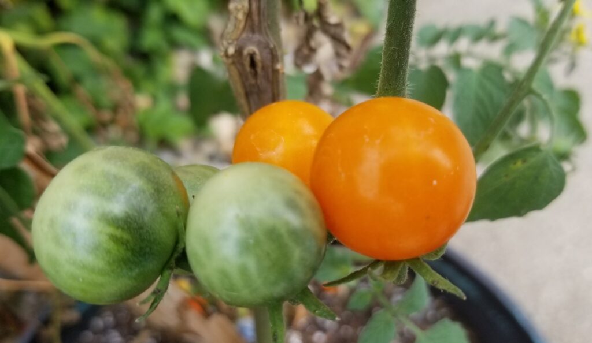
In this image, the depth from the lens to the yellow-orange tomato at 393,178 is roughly 0.142 metres.
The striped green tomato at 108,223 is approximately 0.029 metres in width.
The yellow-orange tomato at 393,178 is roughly 0.029 metres across.
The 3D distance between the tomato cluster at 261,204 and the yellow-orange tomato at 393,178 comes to 0.024 metres.
